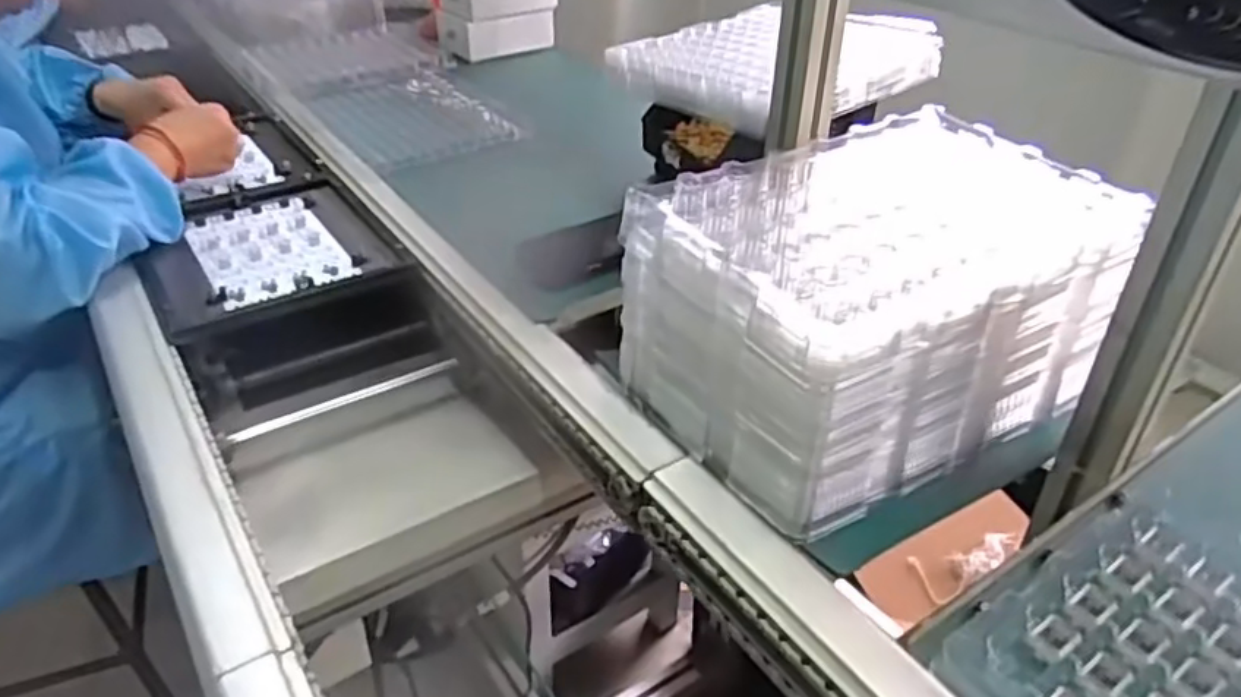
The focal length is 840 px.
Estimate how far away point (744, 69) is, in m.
0.90
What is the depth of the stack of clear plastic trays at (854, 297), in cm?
64.4
